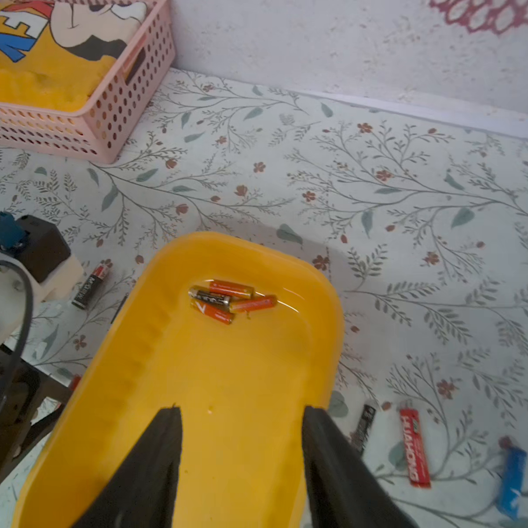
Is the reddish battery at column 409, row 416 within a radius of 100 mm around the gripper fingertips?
No.

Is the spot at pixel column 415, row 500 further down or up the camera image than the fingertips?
Down.

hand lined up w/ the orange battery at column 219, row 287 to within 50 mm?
No.

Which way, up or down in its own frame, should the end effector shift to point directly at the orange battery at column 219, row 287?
Down.

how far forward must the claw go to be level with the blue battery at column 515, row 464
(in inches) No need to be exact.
Around 3 in.

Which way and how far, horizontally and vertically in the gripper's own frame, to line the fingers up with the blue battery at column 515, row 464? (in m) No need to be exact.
Right by 0.20 m / down by 0.13 m.

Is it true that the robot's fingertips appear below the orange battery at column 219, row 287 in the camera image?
Yes.

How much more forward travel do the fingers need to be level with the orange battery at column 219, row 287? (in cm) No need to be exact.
Around 19 cm.

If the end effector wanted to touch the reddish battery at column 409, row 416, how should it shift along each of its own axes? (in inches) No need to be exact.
Right by 5 in / down by 5 in / forward by 4 in.

